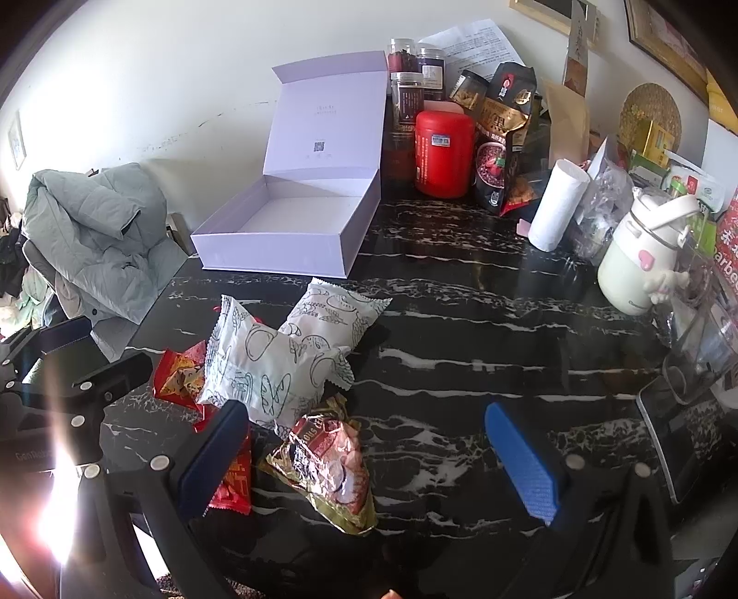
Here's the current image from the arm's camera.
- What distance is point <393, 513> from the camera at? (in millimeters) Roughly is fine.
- ~163 mm.
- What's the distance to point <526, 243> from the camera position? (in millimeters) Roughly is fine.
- ~365 mm.
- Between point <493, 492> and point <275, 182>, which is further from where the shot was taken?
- Point <275, 182>.
